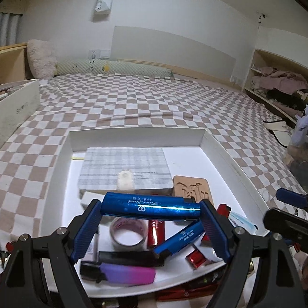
**Need depth of the blue lighter at column 150, row 207 from the camera.**
Roughly 10.8 cm

**Depth of the white tray at column 224, row 153 from the viewer?**
Roughly 28.3 cm

**When you look at this photo, can you tell me which of the two, point column 70, row 83 or point column 158, row 72, is positioned farther away from the camera that took it?**
Point column 158, row 72

**Figure out the depth difference between point column 185, row 183 and the closer point column 85, row 225**
Roughly 15.2 cm

